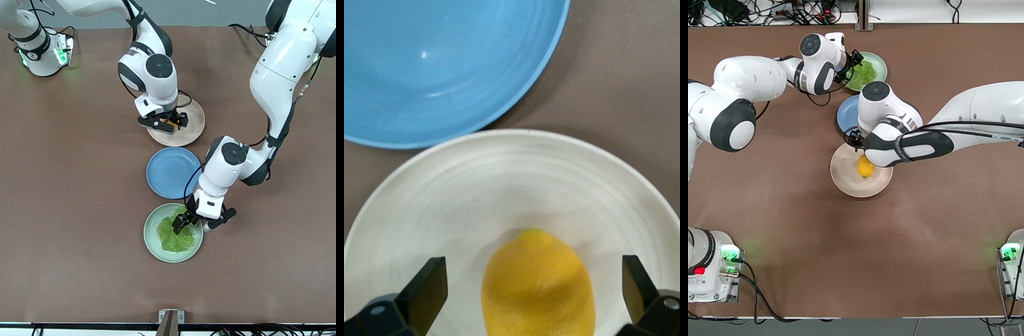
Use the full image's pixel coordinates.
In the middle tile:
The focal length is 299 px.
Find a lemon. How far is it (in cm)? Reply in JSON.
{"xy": [537, 286], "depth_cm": 15.8}
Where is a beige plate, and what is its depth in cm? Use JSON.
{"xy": [514, 174], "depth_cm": 19.0}
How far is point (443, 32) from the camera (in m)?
0.179
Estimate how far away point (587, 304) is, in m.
0.169
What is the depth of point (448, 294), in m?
0.208
